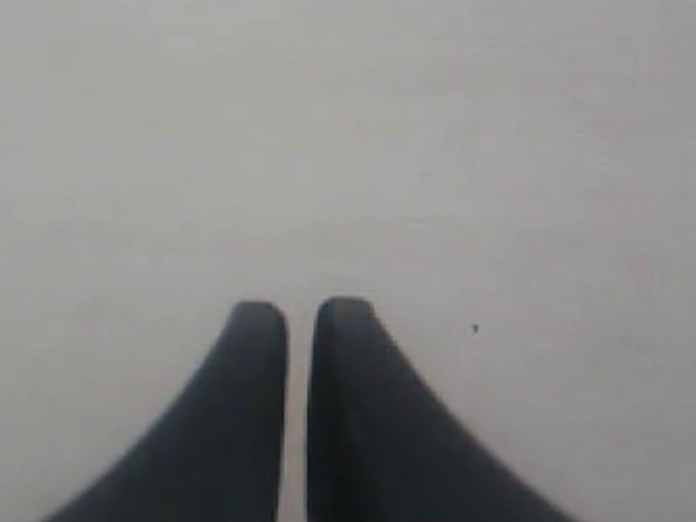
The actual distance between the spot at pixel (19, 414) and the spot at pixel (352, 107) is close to 0.17 m.
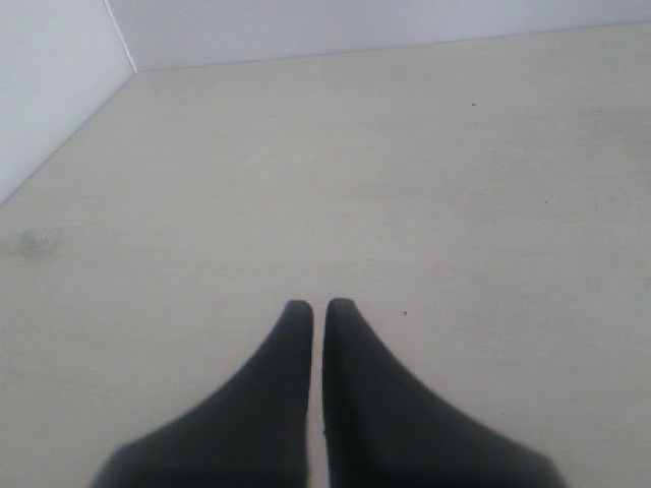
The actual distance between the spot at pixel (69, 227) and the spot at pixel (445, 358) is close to 0.35 m.
